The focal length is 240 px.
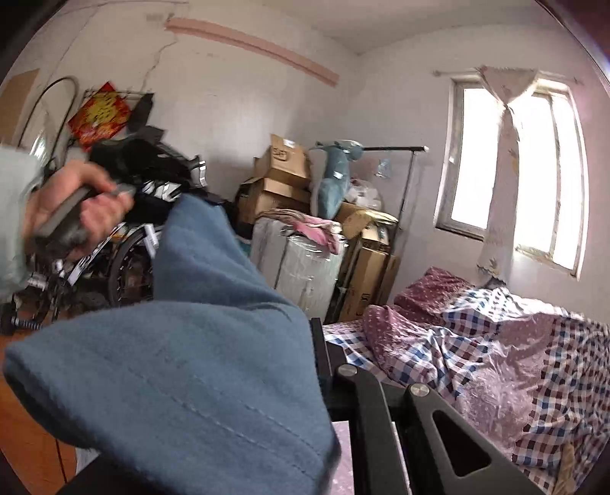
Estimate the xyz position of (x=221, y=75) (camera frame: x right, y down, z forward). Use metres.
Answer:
(-0.592, -1.413, 1.250)

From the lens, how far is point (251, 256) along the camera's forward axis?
1.23 metres

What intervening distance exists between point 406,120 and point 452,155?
1.452ft

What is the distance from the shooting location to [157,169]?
0.663ft

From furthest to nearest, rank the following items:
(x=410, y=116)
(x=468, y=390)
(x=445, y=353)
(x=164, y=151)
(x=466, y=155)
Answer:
(x=410, y=116), (x=466, y=155), (x=445, y=353), (x=468, y=390), (x=164, y=151)

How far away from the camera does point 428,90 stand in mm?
1156

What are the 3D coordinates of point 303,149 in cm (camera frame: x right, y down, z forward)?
(1.5, -78.2, 145.2)

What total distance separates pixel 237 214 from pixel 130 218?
1369 millimetres

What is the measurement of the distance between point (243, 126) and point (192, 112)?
405 mm

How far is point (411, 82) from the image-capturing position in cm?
124.7

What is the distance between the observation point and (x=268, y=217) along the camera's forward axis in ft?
3.78

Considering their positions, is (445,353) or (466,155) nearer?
(445,353)

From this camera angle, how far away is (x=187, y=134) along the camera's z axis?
4.217 ft

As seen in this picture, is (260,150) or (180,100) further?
(260,150)

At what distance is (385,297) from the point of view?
1.39m

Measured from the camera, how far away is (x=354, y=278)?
1288 mm

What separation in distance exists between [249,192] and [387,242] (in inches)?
35.58

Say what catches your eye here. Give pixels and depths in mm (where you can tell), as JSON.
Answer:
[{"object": "pale sleeve", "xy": [15, 213]}, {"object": "blue plush toy", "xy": [336, 179], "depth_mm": 1305}]
